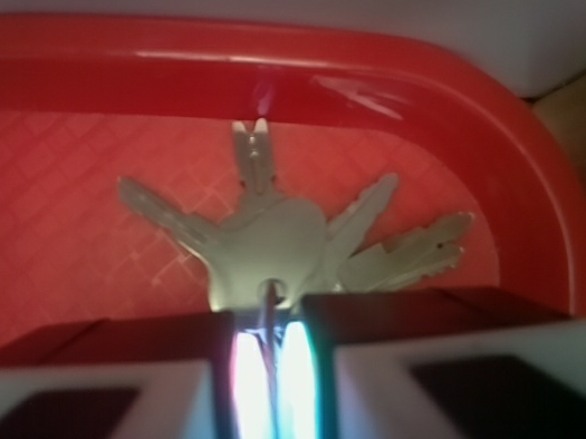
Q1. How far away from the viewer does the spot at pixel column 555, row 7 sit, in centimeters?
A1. The spot at pixel column 555, row 7 sits about 7.2 centimeters away.

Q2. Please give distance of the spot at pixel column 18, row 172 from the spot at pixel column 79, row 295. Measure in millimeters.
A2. roughly 36 millimeters

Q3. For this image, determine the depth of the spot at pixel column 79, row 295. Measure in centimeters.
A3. About 8.6 centimeters from the camera.

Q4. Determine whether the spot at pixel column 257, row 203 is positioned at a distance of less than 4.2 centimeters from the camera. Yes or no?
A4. No

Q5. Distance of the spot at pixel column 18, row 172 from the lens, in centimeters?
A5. I'd estimate 8.7 centimeters.

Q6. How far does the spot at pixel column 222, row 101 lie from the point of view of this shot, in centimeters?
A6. Depth: 9.0 centimeters.

